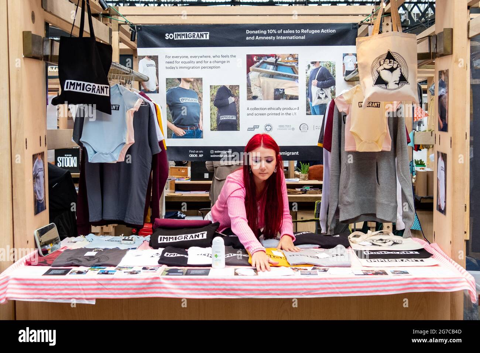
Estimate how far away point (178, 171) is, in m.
6.234
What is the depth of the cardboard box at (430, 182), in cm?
567.6
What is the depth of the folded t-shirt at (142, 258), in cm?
274.4
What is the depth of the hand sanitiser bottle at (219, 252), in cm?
254.9
